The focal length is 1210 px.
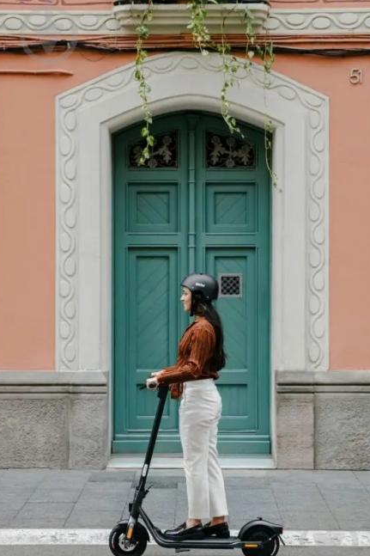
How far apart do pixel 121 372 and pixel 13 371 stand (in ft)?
3.83

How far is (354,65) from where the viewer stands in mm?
12139

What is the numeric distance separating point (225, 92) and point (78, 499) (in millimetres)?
4185

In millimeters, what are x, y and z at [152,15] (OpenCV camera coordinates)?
(-319, -2564, 11851)

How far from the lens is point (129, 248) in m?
12.6

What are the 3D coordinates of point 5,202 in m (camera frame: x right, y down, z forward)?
(-1.81, -0.76, 12.20)

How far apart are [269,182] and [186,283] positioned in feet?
14.2

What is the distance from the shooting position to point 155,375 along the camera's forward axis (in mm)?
8210

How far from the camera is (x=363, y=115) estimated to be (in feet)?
39.8

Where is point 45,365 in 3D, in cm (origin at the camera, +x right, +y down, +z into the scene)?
(-140, 88, 1214)

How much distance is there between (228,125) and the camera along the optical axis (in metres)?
11.6

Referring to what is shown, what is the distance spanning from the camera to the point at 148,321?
12.6 meters

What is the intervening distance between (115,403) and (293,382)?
191 centimetres

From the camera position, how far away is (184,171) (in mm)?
12588

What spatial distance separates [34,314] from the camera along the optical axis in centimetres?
1216

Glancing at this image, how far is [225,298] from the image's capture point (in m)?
12.6

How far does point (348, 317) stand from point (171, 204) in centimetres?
219

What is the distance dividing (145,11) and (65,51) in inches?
37.7
